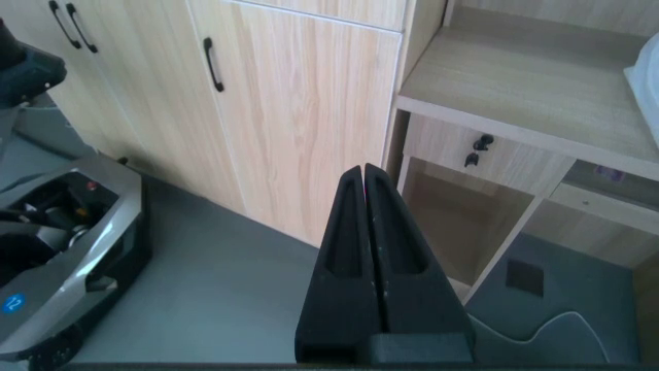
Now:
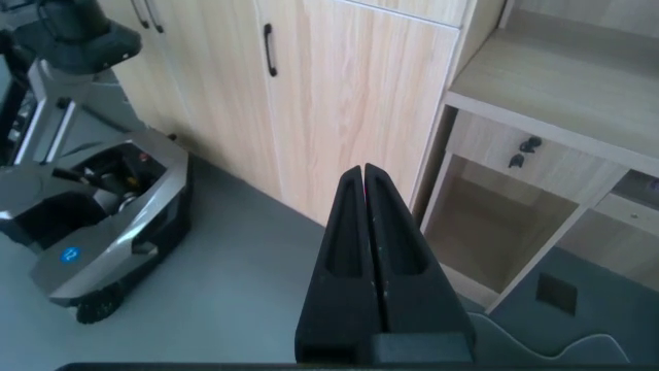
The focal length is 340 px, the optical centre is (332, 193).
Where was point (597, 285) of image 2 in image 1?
[561, 265]
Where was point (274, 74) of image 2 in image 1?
[221, 89]
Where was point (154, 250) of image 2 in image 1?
[113, 285]
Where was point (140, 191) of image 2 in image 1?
[91, 222]
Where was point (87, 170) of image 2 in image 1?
[28, 206]
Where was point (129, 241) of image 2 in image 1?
[82, 279]
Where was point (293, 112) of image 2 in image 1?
[246, 127]
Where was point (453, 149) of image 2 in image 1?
[410, 152]
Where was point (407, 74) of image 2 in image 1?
[355, 81]
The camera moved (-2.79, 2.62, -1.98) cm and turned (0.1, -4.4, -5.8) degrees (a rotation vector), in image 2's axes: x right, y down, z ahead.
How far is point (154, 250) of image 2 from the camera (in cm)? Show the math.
In image 1: (113, 285)
Lens distortion: small
Corrected for the turn = (113, 285) rotated by (-0.1, 4.4, 5.8) degrees = (140, 261)
Disparity in x = 140 − 154 = -14 px
Pixels from centre = 140 − 332 = -192 px
Depth = (focal length × move right − pixels from centre × move ahead) / disparity = (340 × (-2.79) − (-192) × (-1.98)) / (-14) = (-948.6 − 380.16) / (-14) = -1328.76 / (-14) = 94.9 cm
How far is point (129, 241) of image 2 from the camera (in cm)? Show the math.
In image 1: (82, 279)
Lens distortion: small
Corrected for the turn = (82, 279) rotated by (-0.1, 4.4, 5.8) degrees = (113, 252)
Disparity in x = 113 − 129 = -16 px
Pixels from centre = 113 − 332 = -219 px
Depth = (focal length × move right − pixels from centre × move ahead) / disparity = (340 × (-2.79) − (-219) × (-1.98)) / (-16) = (-948.6 − 433.62) / (-16) = -1382.22 / (-16) = 86.4 cm
